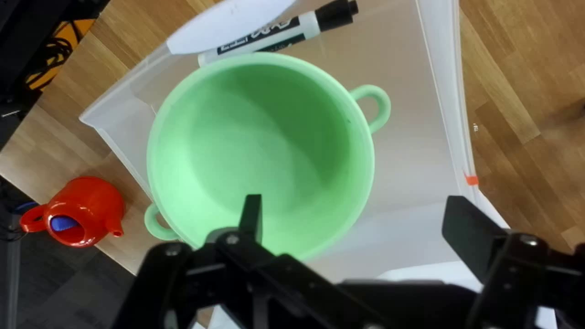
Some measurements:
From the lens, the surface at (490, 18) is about forty-three centimetres away.
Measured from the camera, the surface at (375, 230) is thirty-two centimetres away.
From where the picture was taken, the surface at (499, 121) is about forty-nine centimetres away.
